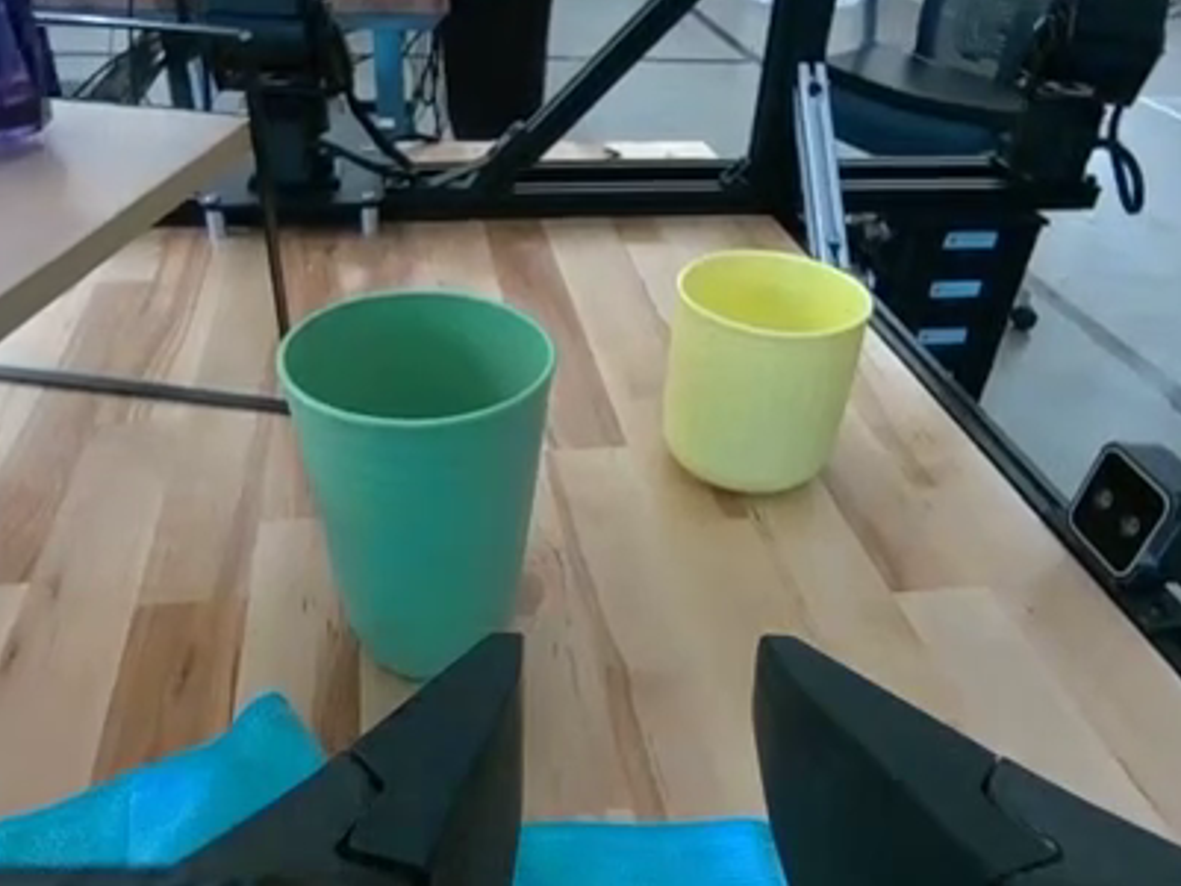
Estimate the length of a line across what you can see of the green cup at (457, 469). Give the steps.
True size: about 7.3 cm
Endpoints: (316, 509), (543, 445)
Apparent size = sqrt((543 - 316)^2 + (509 - 445)^2) = 236 px
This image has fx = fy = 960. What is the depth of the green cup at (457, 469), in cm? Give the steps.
Distance from the camera = focal length * true size / apparent size = 960 * 7.3 / 236 = 29.7 cm
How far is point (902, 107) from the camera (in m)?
2.281
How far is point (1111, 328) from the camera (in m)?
2.600
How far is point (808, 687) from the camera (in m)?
0.090
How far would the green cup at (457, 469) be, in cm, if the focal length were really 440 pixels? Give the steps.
Distance from the camera = focal length * true size / apparent size = 440 * 7.3 / 236 = 13.6 cm
